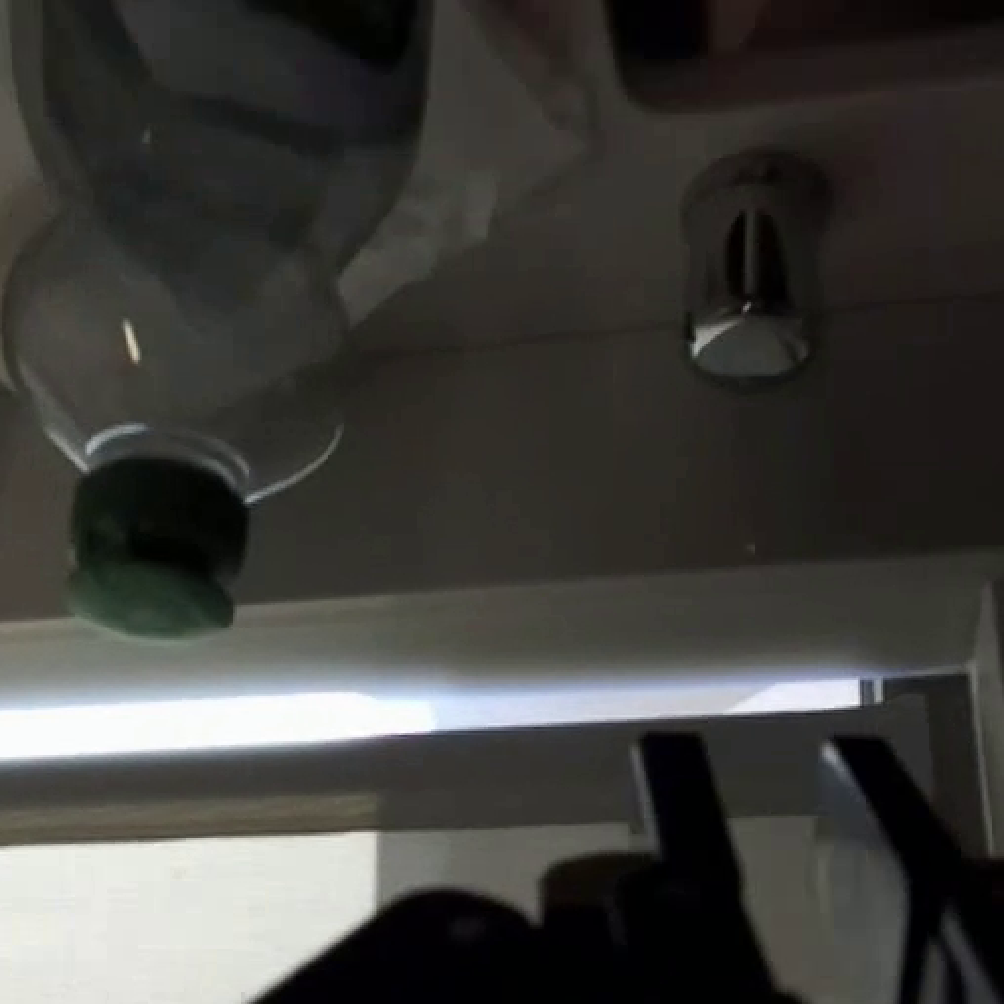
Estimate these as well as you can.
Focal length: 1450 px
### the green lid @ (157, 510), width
~2.7 cm

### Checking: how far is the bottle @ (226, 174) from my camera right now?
~25.7 cm

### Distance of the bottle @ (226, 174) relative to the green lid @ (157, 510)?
~6.6 cm

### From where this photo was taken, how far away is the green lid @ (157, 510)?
~23.6 cm

